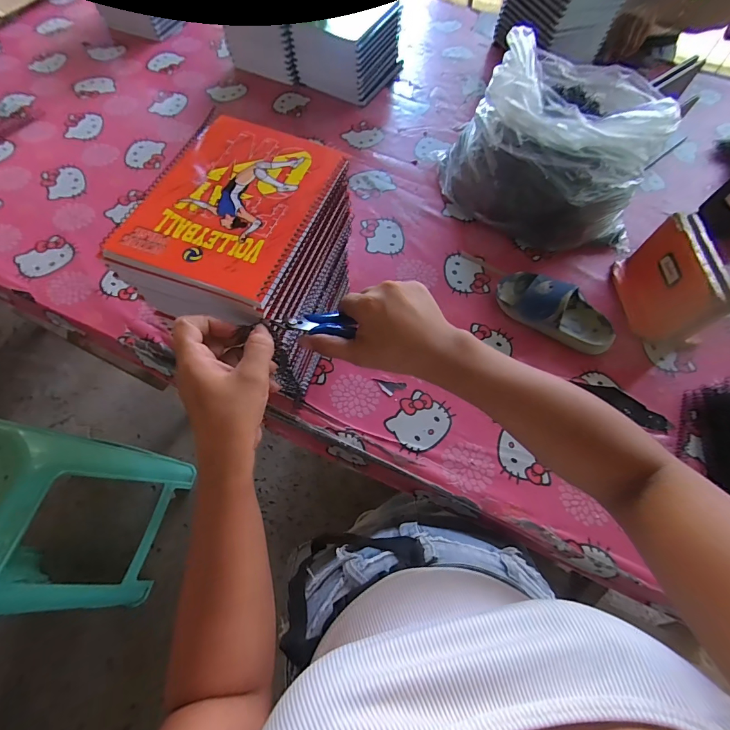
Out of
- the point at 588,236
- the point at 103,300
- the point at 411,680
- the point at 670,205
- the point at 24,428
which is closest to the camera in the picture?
the point at 411,680

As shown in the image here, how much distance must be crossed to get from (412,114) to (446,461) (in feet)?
2.425

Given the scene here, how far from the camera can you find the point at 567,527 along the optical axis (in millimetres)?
444

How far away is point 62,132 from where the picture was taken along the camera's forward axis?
708mm

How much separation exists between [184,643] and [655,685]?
10.95 inches

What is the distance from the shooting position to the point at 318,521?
1249mm

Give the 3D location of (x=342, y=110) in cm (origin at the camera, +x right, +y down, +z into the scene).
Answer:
(-4.7, -54.5, 78.0)

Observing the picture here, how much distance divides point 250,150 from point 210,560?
1.217ft

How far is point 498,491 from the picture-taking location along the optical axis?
0.451 m

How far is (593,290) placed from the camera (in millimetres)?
604

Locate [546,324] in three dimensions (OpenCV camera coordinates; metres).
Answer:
(0.264, -0.058, 0.531)

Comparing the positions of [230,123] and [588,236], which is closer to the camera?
[230,123]

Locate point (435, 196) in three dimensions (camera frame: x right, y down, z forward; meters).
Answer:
(0.130, -0.311, 0.675)

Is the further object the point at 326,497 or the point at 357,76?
the point at 326,497

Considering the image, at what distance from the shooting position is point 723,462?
0.464 m

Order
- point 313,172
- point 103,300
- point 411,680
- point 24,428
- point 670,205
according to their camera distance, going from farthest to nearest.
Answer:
point 24,428
point 670,205
point 103,300
point 313,172
point 411,680

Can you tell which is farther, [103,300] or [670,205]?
[670,205]

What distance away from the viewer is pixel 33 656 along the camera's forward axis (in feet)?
3.541

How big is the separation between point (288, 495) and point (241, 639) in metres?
1.036

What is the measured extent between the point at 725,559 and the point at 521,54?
628 millimetres

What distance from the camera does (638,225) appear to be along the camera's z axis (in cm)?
67.0

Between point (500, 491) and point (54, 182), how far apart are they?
89.0cm

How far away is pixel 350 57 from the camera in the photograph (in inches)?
28.55
